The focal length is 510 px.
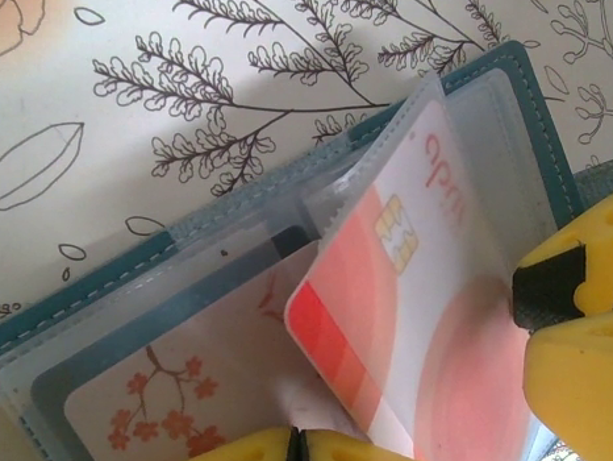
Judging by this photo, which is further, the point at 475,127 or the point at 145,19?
the point at 475,127

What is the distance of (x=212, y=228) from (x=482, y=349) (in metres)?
0.06

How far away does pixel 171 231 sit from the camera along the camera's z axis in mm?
94

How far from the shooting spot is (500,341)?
0.374ft

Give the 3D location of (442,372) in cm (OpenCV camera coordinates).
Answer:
(2.6, 2.7, 9.6)

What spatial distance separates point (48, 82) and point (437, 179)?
70mm

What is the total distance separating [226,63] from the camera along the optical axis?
101 millimetres

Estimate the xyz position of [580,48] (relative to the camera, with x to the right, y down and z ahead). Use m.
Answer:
(0.078, -0.052, 0.151)

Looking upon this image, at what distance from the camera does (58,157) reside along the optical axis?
3.39 inches

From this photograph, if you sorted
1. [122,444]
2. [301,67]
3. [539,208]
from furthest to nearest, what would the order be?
[539,208] → [301,67] → [122,444]

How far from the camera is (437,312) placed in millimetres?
95

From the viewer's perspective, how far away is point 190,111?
9.7 centimetres

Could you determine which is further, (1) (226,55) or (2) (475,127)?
(2) (475,127)

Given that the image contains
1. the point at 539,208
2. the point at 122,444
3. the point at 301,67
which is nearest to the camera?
the point at 122,444

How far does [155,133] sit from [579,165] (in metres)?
0.12

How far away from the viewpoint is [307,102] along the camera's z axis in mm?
109

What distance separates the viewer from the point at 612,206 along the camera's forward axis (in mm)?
121

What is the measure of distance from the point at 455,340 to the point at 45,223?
0.08 metres

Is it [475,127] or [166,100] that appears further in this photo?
[475,127]

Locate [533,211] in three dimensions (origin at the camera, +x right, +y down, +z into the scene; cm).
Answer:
(6.0, -0.5, 13.8)

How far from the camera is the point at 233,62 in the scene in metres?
0.10

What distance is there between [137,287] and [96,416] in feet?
0.08

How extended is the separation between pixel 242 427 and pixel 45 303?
41mm
